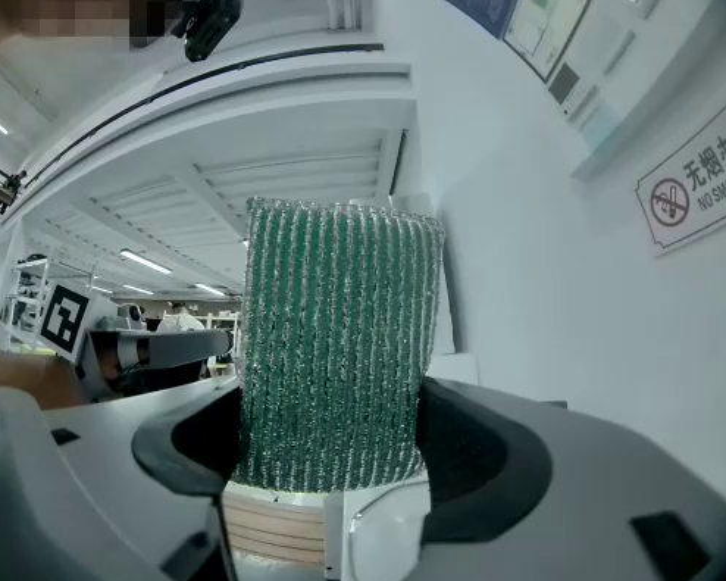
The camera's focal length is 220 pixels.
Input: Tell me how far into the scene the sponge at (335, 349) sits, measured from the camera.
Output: Depth: 9.9 cm.
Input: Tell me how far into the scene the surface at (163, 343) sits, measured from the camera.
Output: Depth: 14.2 cm.
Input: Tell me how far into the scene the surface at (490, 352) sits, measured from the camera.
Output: Depth: 66.4 cm.
